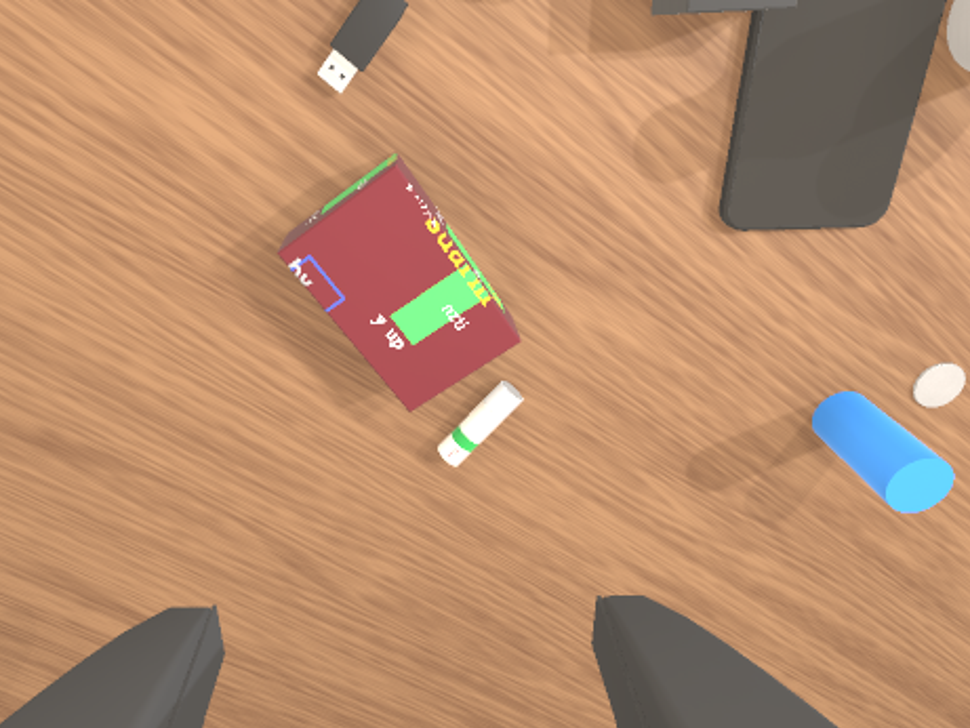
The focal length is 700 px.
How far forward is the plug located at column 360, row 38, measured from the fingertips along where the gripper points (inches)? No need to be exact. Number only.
8

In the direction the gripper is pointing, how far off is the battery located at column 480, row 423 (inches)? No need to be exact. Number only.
9

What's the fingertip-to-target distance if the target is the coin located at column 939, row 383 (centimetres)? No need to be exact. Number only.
36

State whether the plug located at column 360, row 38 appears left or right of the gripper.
left

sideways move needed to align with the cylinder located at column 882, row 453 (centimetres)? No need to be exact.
22 right

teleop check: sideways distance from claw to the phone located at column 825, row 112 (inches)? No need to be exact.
7 right

